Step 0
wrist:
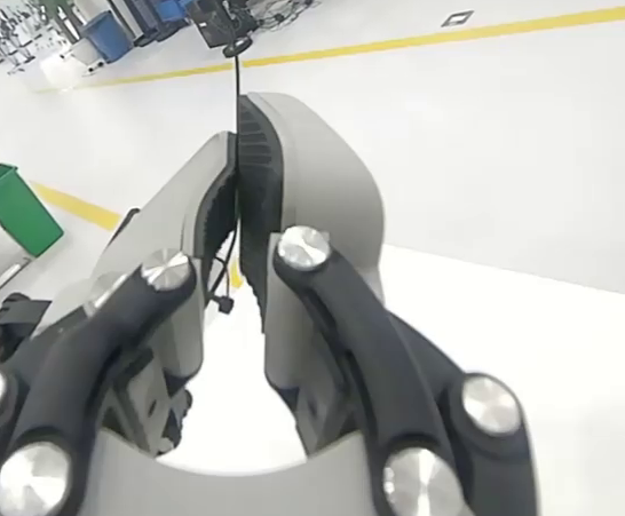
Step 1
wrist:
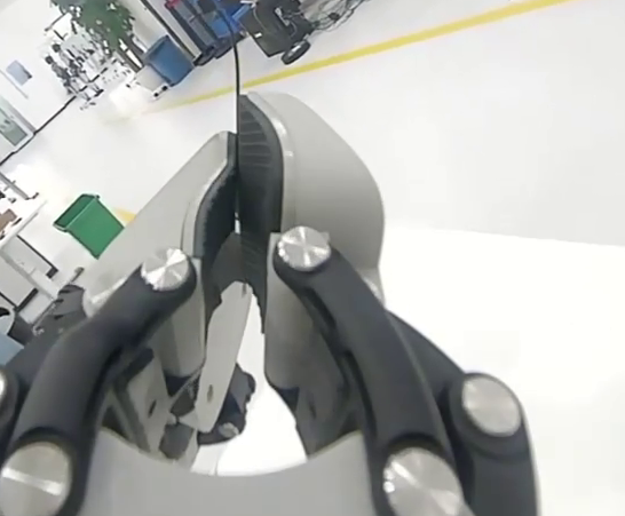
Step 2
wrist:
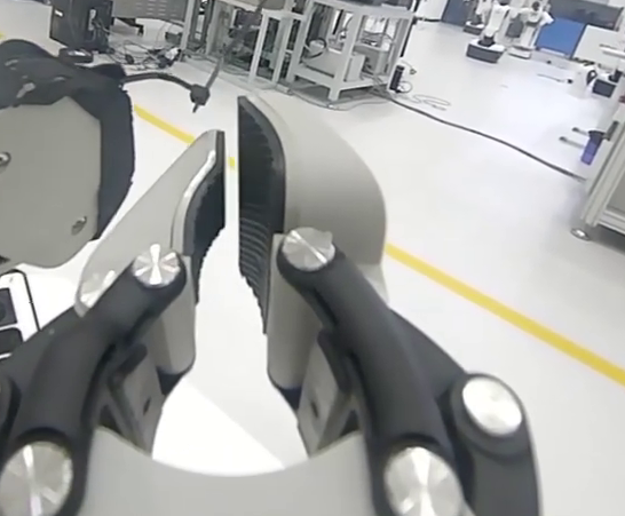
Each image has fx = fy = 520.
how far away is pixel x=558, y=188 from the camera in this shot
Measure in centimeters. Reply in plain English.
356 cm, roughly.

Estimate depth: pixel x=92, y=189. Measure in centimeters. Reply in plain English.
Roughly 13 cm from the viewpoint.

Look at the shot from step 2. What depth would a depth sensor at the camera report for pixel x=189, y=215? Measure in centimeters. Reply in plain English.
Estimated at 10 cm.

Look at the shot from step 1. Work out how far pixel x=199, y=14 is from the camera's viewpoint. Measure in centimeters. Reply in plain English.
Pixel x=199, y=14 sits about 442 cm away.

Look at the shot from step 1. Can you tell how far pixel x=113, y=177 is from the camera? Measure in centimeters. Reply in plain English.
Around 410 cm.

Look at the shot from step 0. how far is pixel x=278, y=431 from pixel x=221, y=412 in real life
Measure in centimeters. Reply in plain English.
roughly 7 cm

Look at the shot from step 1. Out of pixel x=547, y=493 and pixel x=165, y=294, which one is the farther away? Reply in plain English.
Farther: pixel x=547, y=493

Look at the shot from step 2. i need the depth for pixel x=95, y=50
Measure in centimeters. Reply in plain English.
Estimated at 334 cm.

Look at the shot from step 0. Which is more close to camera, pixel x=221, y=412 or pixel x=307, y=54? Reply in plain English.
The nearer one is pixel x=221, y=412.

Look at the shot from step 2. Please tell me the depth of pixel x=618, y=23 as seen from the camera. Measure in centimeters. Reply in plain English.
About 612 cm.

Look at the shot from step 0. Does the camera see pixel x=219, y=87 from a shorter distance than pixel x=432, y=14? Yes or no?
No.

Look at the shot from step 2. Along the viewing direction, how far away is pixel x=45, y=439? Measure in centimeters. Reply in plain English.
Approximately 6 cm.

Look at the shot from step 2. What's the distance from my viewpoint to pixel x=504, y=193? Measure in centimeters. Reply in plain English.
About 324 cm.

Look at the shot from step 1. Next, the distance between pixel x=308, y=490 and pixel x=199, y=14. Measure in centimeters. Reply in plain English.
Best guess: 506 cm.

